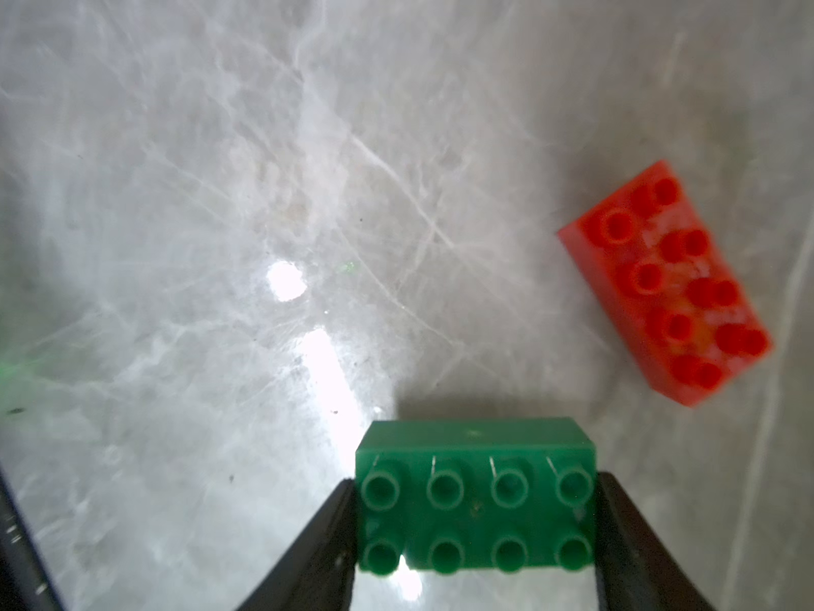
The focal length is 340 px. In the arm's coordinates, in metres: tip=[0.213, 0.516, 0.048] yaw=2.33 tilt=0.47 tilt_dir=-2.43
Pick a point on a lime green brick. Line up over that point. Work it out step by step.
Lime green brick: pixel (475, 493)
Spot straight below the gripper: (459, 499)
Gap right in the picture ≈ 0.004 m
Gap up in the picture ≈ 0.007 m
Picture right, in the arm's axes = (cos(yaw), sin(yaw)) = (cos(2.33), sin(2.33)) = (-0.688, 0.725)
Picture up, in the arm's axes = (-sin(yaw), cos(yaw)) = (-0.725, -0.688)
Move = gap right × picture right + gap up × picture up = 0.004 × (-0.688, 0.725) + 0.007 × (-0.725, -0.688) = (-0.008, -0.002) m
New position = tip + move = (0.213, 0.516) + (-0.008, -0.002) = (0.205, 0.514) m
Distance to move = √((-0.008)² + (-0.002)²) = 0.008 m
Lined up before the move (within 0.02 m)? 0.008 < 0.02, so yes
